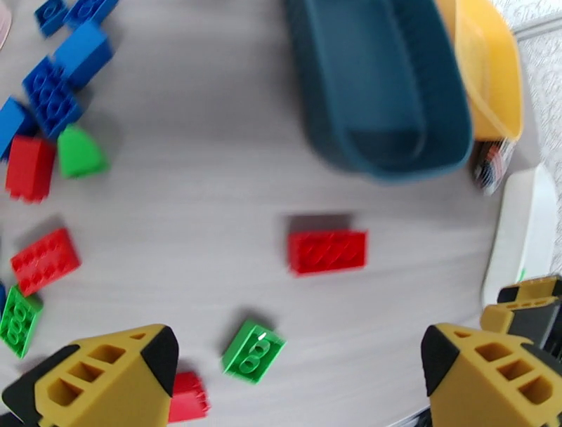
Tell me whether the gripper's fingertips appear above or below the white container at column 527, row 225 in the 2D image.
below

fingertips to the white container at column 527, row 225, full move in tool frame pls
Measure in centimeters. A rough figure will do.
33 centimeters right, then 7 centimeters down, then 20 centimeters forward

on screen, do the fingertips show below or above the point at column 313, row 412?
above

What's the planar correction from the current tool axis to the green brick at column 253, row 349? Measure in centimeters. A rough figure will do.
3 centimeters left, then 11 centimeters down

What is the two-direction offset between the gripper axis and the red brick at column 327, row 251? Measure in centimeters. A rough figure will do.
3 centimeters right, then 5 centimeters down

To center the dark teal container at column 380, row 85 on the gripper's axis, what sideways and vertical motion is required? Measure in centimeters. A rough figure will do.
9 centimeters right, then 7 centimeters up

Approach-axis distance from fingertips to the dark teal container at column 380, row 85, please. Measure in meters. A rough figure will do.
0.24 meters

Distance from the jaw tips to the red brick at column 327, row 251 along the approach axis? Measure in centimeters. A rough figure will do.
13 centimeters

